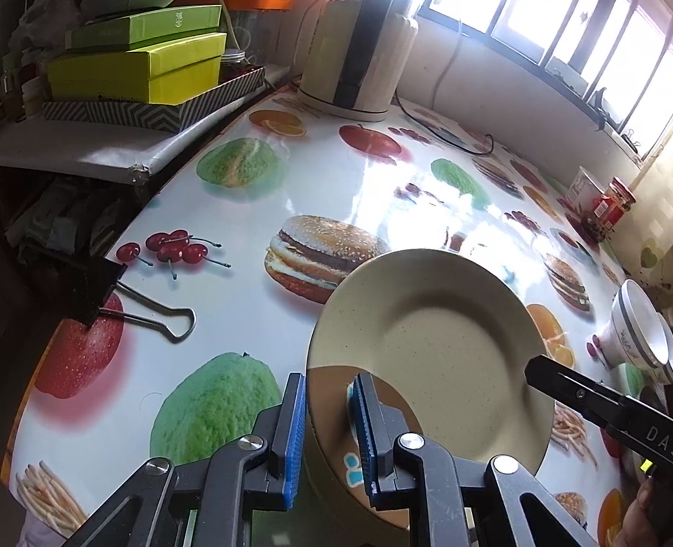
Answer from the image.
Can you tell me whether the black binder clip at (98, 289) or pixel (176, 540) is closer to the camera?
pixel (176, 540)

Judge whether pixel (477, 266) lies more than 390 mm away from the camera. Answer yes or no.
no

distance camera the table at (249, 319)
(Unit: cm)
approx. 17.8 cm

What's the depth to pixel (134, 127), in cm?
approx. 29.0 cm

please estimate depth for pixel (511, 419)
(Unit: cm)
approx. 13.7 cm

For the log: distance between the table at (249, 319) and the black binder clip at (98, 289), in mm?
approx. 108 mm

